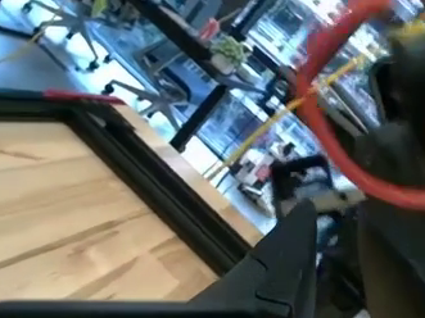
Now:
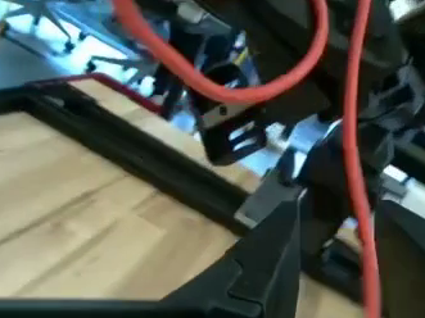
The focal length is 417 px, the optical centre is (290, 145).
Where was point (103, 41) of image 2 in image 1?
[125, 69]
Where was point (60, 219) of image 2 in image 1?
[83, 245]
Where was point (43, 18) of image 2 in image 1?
[77, 34]
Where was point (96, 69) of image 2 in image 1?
[113, 93]
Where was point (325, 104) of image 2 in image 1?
moved
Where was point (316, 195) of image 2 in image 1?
[339, 278]
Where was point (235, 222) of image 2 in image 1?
hidden
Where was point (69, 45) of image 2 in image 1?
[94, 64]
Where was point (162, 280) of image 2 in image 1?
out of view
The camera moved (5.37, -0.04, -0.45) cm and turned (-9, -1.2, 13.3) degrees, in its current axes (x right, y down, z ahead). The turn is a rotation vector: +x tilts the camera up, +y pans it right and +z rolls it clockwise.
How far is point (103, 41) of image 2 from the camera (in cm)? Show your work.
Match in image 1: (125, 69)
Lens distortion: small
Corrected for the turn = (125, 69) rotated by (9, 1.2, -13.3) degrees = (108, 41)
Parallax in x = 108 - 103 = 5 px, too small to triangulate
Depth by eye ≈ 299.3 cm
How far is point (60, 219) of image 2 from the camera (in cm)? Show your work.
Match in image 1: (83, 245)
Lens distortion: small
Corrected for the turn = (83, 245) rotated by (9, 1.2, -13.3) degrees = (120, 219)
Parallax in x = 120 - 60 = 60 px
Pixels from centre = 120 - 290 = -170 px
Depth = (focal length × move right - pixels from centre × move ahead) / parallax = (417 × 5.37 - (-170) × (-0.45)) / 60 = (2239.29 - 76.5) / 60 = 2162.79 / 60 = 36.0 cm
